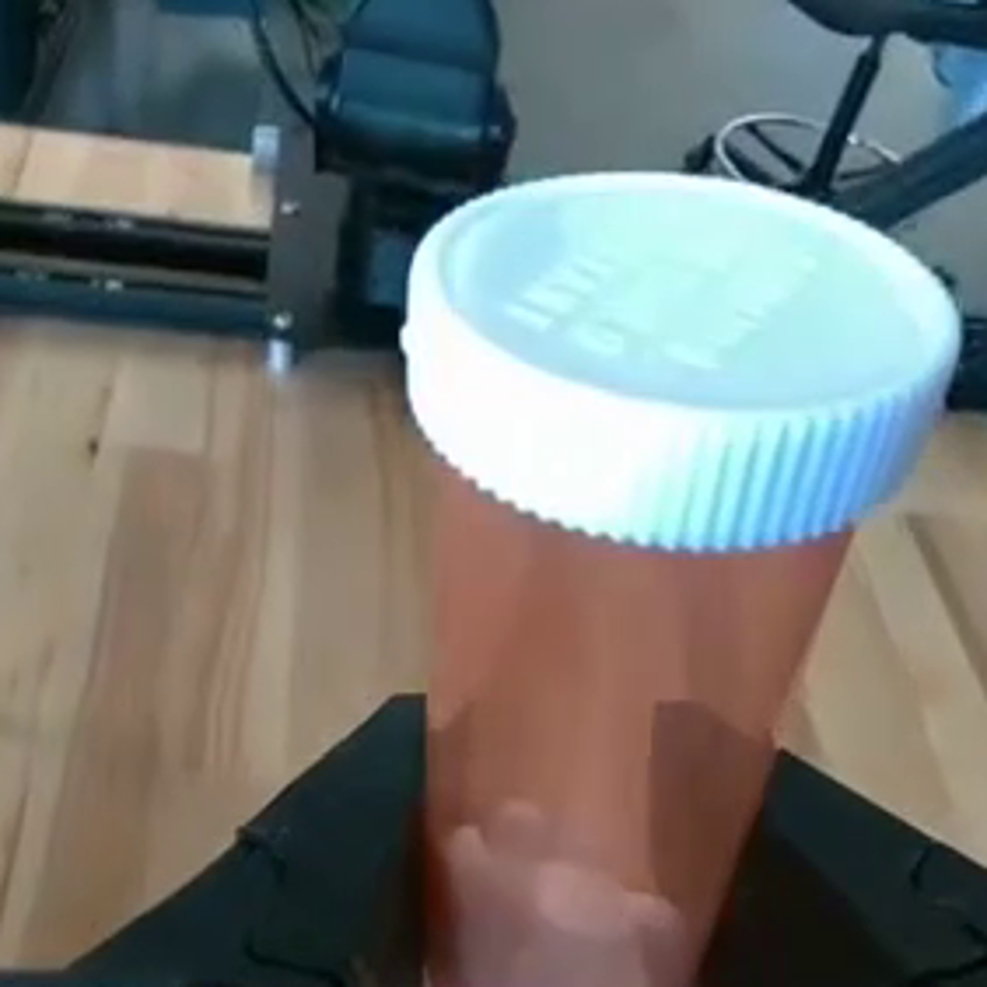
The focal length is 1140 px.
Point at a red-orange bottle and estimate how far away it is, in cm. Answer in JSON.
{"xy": [684, 348], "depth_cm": 5.7}
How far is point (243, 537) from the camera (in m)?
0.490
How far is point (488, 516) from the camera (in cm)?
6.1
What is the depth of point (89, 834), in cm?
38.6
